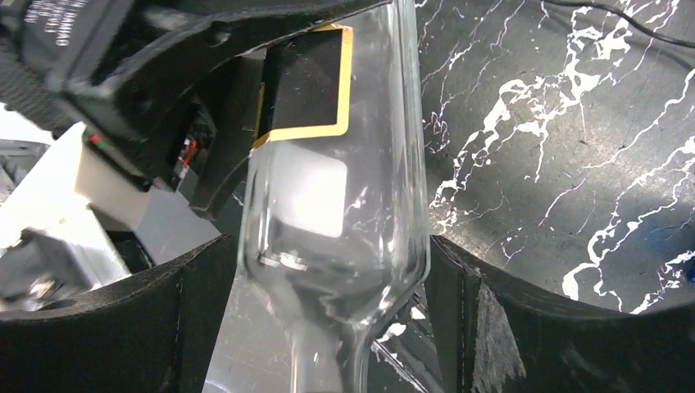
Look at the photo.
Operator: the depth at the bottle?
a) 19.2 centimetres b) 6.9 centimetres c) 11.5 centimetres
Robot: c
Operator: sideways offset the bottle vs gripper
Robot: right 0.3 centimetres
